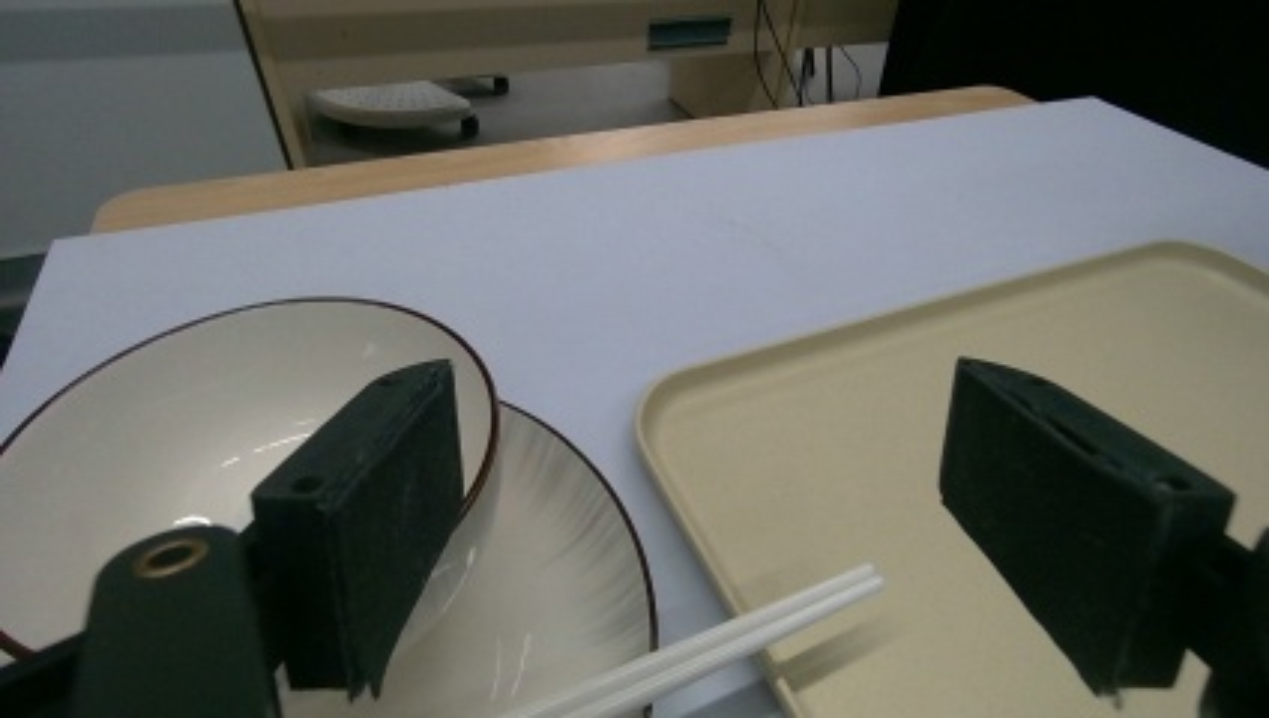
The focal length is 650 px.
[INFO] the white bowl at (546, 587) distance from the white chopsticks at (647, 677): 2.0 inches
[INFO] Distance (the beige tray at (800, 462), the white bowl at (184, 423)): 8.1 inches
